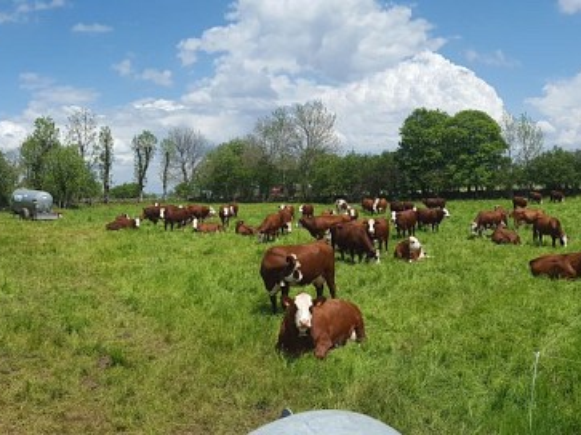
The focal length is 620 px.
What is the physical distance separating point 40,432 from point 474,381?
5.07m

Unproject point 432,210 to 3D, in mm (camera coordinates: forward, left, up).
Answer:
(26905, -6182, 310)

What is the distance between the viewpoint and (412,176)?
245ft

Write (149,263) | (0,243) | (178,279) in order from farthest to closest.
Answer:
(0,243) > (149,263) > (178,279)

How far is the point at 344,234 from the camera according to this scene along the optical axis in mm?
18177

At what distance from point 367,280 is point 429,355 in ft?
20.3

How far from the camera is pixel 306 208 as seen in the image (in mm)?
33825

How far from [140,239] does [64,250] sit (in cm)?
422

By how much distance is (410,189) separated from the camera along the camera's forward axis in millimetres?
76247

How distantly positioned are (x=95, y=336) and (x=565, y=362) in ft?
22.9

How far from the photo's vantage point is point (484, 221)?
25379 millimetres

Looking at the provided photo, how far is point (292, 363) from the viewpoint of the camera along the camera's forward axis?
876 centimetres

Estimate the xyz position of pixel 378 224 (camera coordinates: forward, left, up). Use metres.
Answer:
(21.37, -3.03, -0.25)

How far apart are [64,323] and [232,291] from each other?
161 inches

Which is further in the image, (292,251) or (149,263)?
(149,263)

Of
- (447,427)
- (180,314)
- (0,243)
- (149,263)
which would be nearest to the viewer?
(447,427)

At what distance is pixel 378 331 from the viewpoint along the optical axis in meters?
10.2

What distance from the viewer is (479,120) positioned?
72.8 metres

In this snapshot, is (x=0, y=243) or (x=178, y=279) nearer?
(x=178, y=279)

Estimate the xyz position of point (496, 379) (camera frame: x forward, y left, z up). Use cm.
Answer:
(758, -252, -199)

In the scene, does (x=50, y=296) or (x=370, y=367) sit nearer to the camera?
(x=370, y=367)

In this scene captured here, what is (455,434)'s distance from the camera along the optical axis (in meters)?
6.38

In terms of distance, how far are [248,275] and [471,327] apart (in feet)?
22.0
